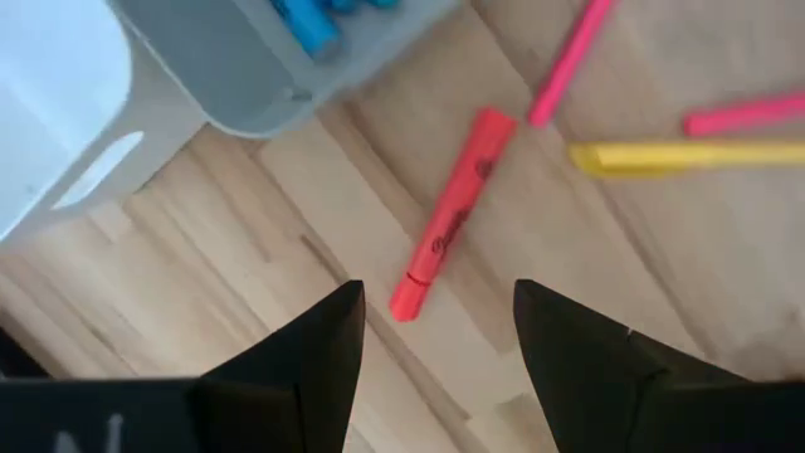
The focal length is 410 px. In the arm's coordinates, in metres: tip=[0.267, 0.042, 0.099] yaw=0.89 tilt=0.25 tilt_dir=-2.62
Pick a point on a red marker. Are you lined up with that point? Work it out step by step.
Red marker: at (449, 215)
Spot straight below the gripper: (474, 213)
Offset right in the image ≈ -0.011 m
Offset up in the image ≈ 0.003 m
Image right, in the arm's axes = (cos(yaw), sin(yaw)) = (cos(0.89), sin(0.89)) = (0.629, 0.777)
Image up, in the arm's axes = (-sin(yaw), cos(yaw)) = (-0.777, 0.629)
Move = offset right * image right + offset up * image up = -0.011 * (0.629, 0.777) + 0.003 * (-0.777, 0.629) = (-0.009, -0.007) m
New position = tip + move = (0.267, 0.042) + (-0.009, -0.007) = (0.258, 0.035) m
Distance to move = sqrt((-0.009)^2 + (-0.007)^2) = 0.011 m
Lined up (within 0.02 m)? 0.011 < 0.02, so yes
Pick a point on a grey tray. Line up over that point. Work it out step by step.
Grey tray: at (239, 93)
Spot straight below the gripper: (474, 213)
Offset right in the image ≈ -0.087 m
Offset up in the image ≈ 0.057 m
Image right, in the arm's axes = (cos(yaw), sin(yaw)) = (cos(0.89), sin(0.89)) = (0.629, 0.777)
Image up, in the arm's axes = (-sin(yaw), cos(yaw)) = (-0.777, 0.629)
Move = offset right * image right + offset up * image up = -0.087 * (0.629, 0.777) + 0.057 * (-0.777, 0.629) = (-0.099, -0.032) m
New position = tip + move = (0.267, 0.042) + (-0.099, -0.032) = (0.168, 0.010) m
Distance to move = sqrt((-0.099)^2 + (-0.032)^2) = 0.104 m
Lined up to begin with (within 0.02 m)? 0.104 >= 0.02, so no
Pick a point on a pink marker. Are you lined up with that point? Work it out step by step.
Pink marker: at (569, 63)
Spot straight below the gripper: (474, 213)
Offset right in the image ≈ 0.039 m
Offset up in the image ≈ 0.071 m
Image right, in the arm's axes = (cos(yaw), sin(yaw)) = (cos(0.89), sin(0.89)) = (0.629, 0.777)
Image up, in the arm's axes = (-sin(yaw), cos(yaw)) = (-0.777, 0.629)
Move = offset right * image right + offset up * image up = 0.039 * (0.629, 0.777) + 0.071 * (-0.777, 0.629) = (-0.031, 0.075) m
New position = tip + move = (0.267, 0.042) + (-0.031, 0.075) = (0.236, 0.117) m
Distance to move = sqrt((-0.031)^2 + 0.075^2) = 0.081 m
Lined up (within 0.02 m)? 0.081 >= 0.02, so no
